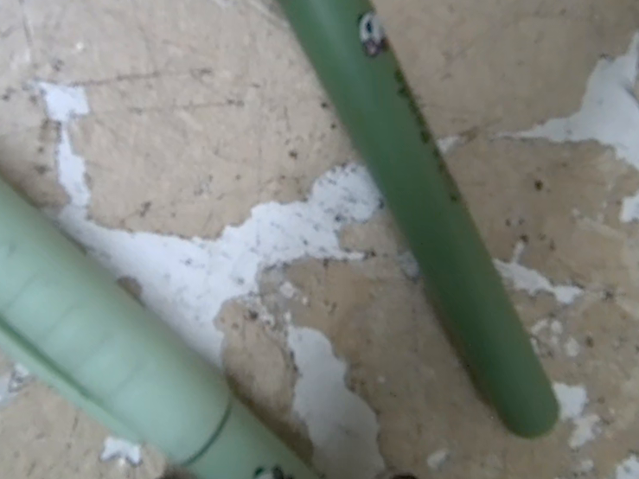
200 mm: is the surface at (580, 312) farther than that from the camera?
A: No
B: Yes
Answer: A
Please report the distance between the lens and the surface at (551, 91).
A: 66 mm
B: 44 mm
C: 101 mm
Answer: C
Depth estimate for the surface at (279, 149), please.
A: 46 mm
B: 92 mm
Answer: B
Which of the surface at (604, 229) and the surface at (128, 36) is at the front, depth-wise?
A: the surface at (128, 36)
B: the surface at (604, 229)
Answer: A
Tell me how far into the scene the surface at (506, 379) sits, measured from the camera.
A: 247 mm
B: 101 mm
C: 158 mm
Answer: B
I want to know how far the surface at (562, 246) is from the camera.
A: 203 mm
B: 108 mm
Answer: B
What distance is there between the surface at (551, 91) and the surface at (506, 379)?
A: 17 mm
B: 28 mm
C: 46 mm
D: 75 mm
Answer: C
